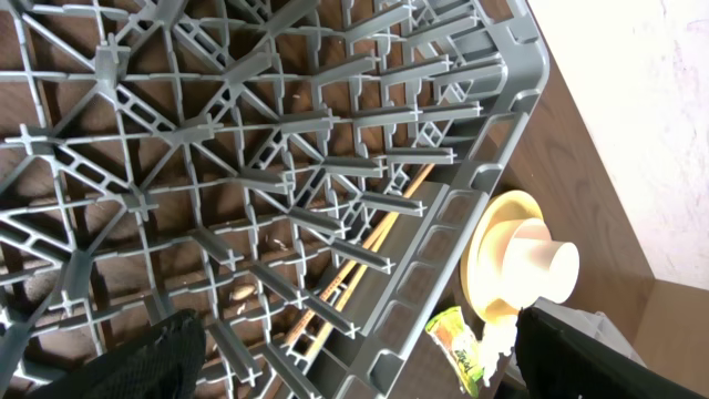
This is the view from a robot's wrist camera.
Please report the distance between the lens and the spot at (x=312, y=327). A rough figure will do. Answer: Approximately 33 centimetres.
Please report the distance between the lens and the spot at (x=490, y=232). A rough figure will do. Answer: Approximately 46 centimetres.
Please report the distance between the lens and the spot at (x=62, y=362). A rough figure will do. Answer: Approximately 24 centimetres.
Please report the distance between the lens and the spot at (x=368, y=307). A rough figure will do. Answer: Approximately 32 centimetres.
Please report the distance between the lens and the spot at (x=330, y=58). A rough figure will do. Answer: Approximately 32 centimetres.
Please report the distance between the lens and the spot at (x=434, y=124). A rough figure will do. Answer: Approximately 39 centimetres.
